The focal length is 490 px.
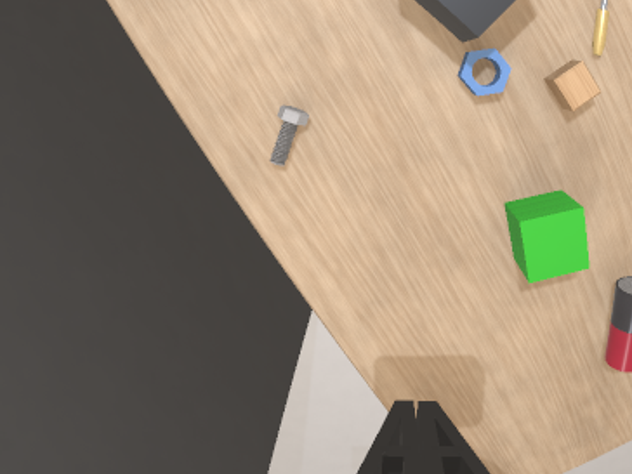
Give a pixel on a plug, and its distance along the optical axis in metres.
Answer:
(601, 23), 0.231 metres

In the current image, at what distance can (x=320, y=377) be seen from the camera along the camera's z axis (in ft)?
4.851

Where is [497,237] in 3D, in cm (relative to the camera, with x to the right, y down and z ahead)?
(11.5, -0.1, 29.3)

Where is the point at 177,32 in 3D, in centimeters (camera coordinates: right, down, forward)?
(-8.7, -12.7, 27.7)

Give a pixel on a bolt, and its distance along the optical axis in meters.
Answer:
(287, 132), 0.278 meters

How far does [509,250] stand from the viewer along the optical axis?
295 millimetres

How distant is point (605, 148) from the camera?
263 mm

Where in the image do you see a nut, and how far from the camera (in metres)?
(499, 72), 0.251 metres

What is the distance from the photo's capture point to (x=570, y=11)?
23.9 cm

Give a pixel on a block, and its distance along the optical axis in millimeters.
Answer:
[572,85], 235 millimeters

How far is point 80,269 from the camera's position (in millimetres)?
550

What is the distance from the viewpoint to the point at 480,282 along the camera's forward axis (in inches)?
12.03

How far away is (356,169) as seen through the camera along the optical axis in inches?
11.49

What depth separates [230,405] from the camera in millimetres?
669
